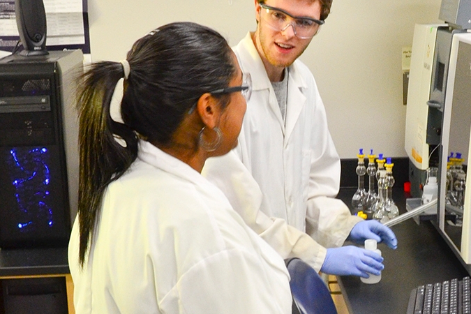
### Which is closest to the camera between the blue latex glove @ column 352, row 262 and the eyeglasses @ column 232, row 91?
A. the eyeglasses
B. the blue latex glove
A

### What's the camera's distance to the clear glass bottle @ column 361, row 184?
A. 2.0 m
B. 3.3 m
B

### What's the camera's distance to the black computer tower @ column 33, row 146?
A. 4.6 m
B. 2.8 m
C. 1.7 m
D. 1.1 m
B

